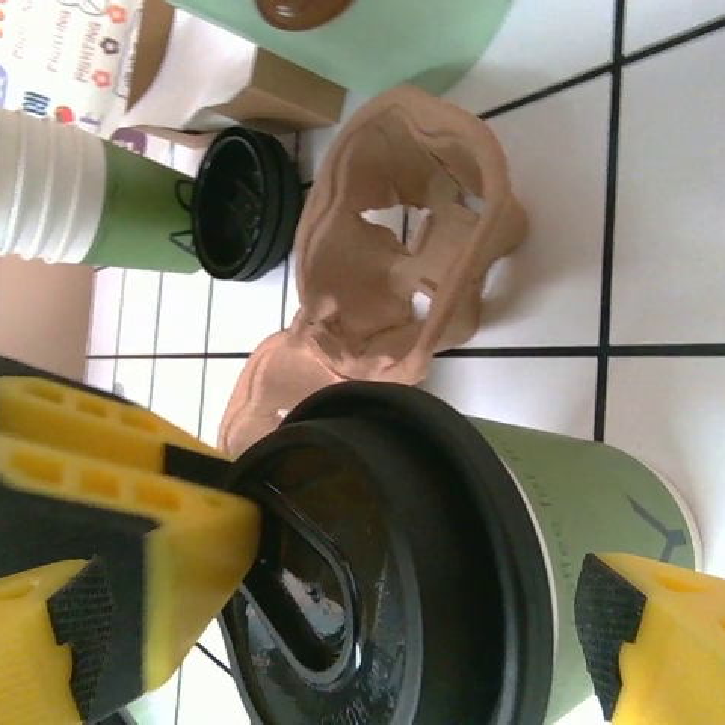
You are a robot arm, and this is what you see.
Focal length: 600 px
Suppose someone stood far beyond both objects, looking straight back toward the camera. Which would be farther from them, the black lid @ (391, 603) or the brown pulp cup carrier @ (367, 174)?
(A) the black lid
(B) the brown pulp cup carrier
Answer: (A) the black lid
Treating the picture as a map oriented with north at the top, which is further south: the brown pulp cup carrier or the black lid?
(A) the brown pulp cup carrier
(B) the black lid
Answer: (B) the black lid
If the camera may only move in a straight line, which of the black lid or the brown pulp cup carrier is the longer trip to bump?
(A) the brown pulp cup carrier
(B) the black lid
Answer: (A) the brown pulp cup carrier
